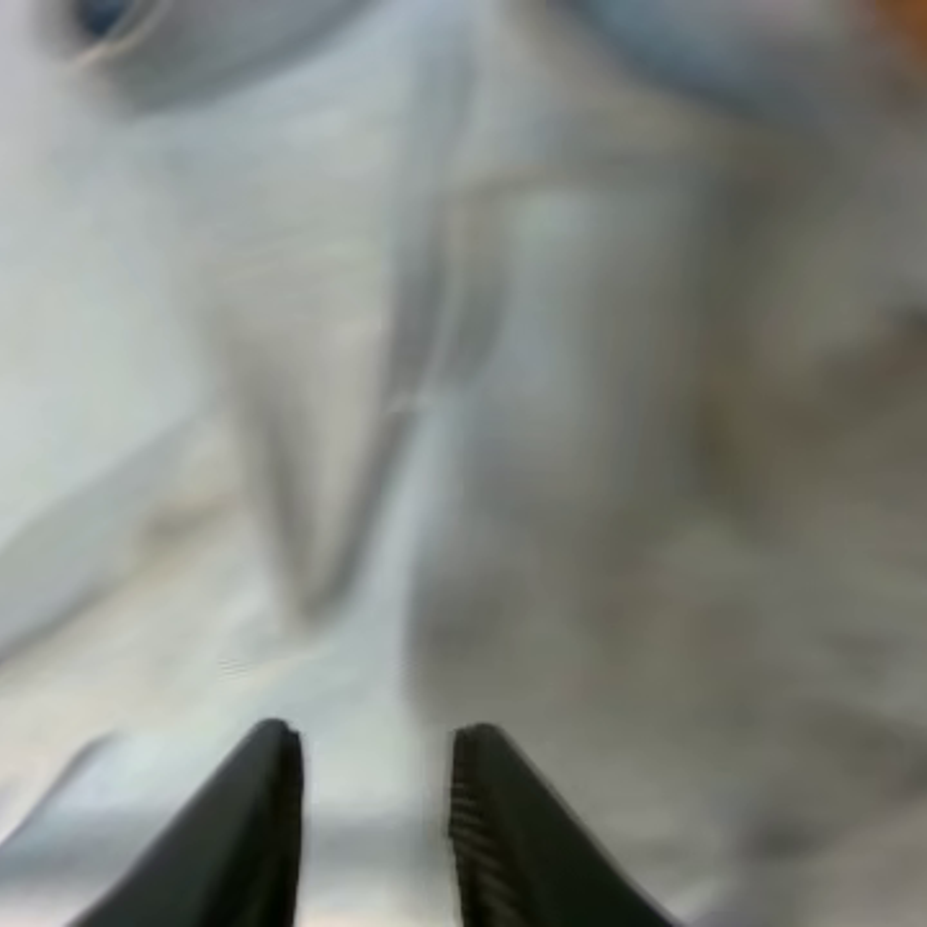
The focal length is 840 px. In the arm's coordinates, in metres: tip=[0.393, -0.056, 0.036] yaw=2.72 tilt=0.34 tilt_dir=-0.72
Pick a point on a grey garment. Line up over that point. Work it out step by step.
Grey garment: at (356, 261)
Spot straight below the gripper: (461, 598)
Gap right in the image: about -0.017 m
Gap up in the image: about 0.052 m
Image right, in the arm's axes = (cos(yaw), sin(yaw)) = (cos(2.72), sin(2.72)) = (-0.912, 0.409)
Image up, in the arm's axes = (-sin(yaw), cos(yaw)) = (-0.409, -0.912)
Move = gap right * image right + gap up * image up = -0.017 * (-0.912, 0.409) + 0.052 * (-0.409, -0.912) = (-0.006, -0.054) m
Target = tip + move = (0.393, -0.056) + (-0.006, -0.054) = (0.387, -0.110) m
Length of the move = sqrt((-0.006)^2 + (-0.054)^2) = 0.054 m
Lined up already (within 0.02 m)? 0.054 >= 0.02, so no
